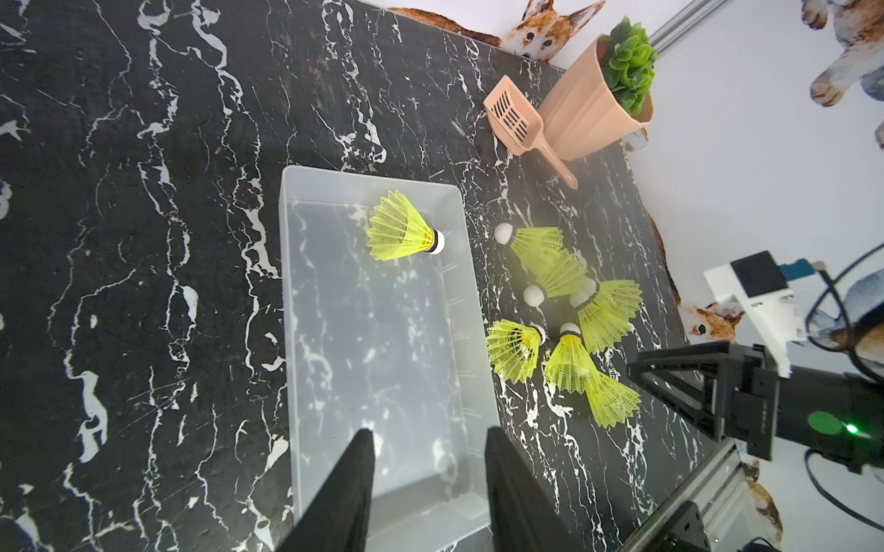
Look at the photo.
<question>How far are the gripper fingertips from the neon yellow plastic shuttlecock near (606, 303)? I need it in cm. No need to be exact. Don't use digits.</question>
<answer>forty-four centimetres</answer>
